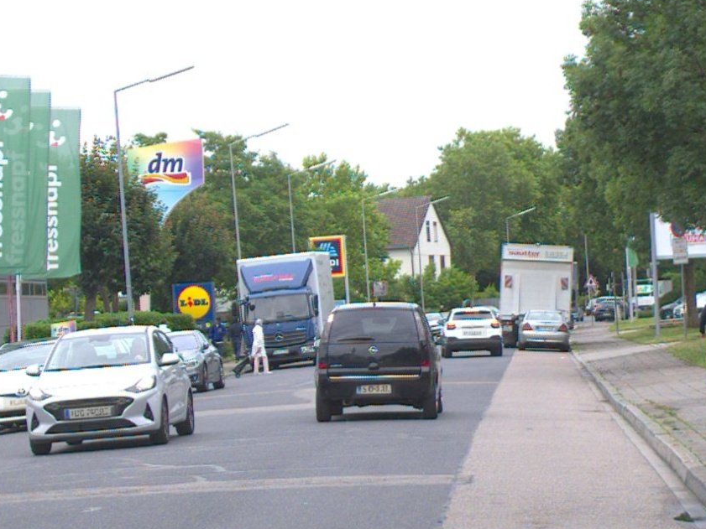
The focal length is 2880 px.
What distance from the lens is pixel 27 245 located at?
59.7 meters

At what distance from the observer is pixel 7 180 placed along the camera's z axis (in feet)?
184

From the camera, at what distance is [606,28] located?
65.1 m

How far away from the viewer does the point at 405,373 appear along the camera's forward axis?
126 feet

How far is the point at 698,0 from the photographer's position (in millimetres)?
61644

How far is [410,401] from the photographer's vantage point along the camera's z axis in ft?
129

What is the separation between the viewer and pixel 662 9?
208 ft

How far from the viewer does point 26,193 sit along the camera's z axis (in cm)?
5966
